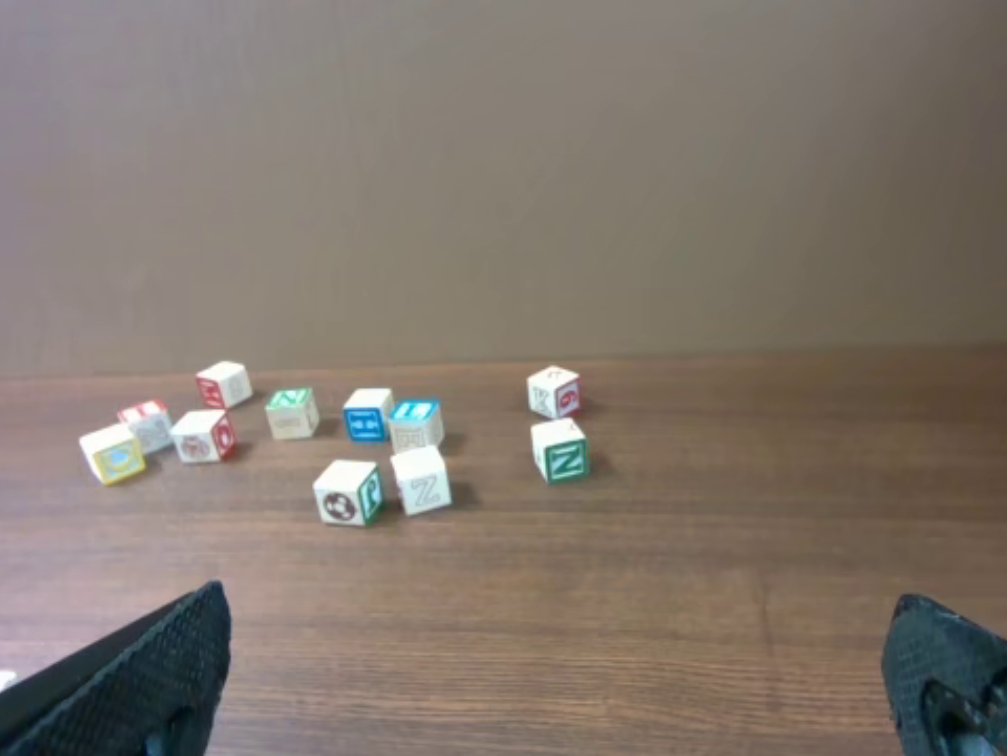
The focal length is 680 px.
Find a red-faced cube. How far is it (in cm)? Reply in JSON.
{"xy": [202, 431], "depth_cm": 50.0}
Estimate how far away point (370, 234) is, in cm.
60.7
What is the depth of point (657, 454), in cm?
47.6
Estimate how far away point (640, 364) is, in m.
0.61
